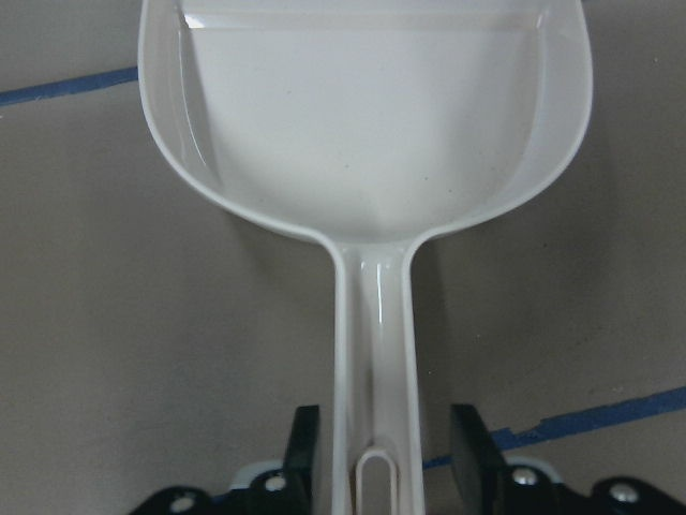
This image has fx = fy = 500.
Prompt: I'd like the distance from the camera to the spot at column 104, row 382. Report lengths in cm. No need to be exact.
Response: 25cm.

Prompt: What's the z-distance of the spot at column 63, row 283 from the camera? Report lengths in cm. No need to be exact.
Response: 26cm.

Prompt: What's the distance from my viewpoint to the spot at column 613, row 79? Report lengths in cm. No need to be exact.
Response: 29cm.

Prompt: Camera distance of the spot at column 179, row 281? Report lengths in cm. No need to be exact.
Response: 26cm.

